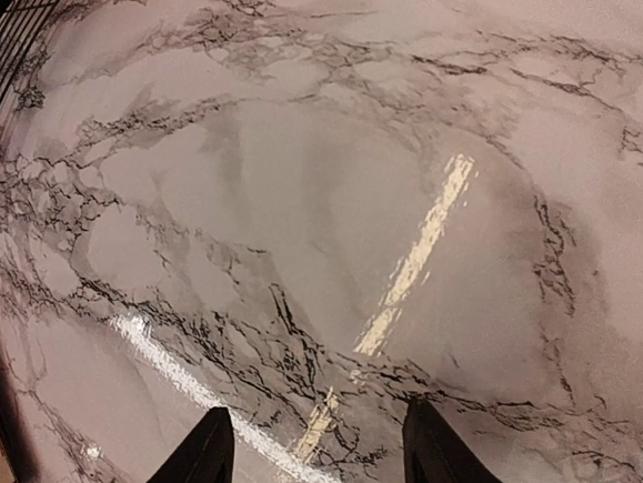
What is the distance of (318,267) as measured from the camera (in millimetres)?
143

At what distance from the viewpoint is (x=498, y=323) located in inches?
4.69

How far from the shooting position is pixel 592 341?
0.349 ft

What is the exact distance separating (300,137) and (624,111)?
0.436 ft

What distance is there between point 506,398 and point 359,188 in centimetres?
9.3

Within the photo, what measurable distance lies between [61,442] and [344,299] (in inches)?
8.43

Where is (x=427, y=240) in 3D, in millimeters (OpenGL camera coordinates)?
(37, 0, -131)

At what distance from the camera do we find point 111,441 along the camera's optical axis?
0.170 meters

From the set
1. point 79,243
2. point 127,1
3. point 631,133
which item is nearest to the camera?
point 631,133

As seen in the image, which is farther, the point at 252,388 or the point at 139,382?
the point at 139,382

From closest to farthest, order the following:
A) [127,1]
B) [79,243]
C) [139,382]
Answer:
[139,382] → [79,243] → [127,1]

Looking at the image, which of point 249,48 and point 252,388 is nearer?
point 252,388

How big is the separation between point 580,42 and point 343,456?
18.9 cm

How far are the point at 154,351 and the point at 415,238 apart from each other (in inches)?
5.04

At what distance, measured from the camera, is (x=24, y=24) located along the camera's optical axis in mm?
295

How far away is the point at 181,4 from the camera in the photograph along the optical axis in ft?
0.633

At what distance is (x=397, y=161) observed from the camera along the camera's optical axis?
13.8cm

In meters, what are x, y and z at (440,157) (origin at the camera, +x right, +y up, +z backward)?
(0.043, 0.030, -0.133)

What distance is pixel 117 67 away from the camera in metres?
0.205

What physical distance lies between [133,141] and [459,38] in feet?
0.559

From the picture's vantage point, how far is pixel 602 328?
0.347 ft

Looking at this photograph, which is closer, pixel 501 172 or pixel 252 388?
pixel 501 172

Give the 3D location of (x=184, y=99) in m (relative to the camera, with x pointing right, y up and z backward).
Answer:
(-0.070, 0.073, -0.178)
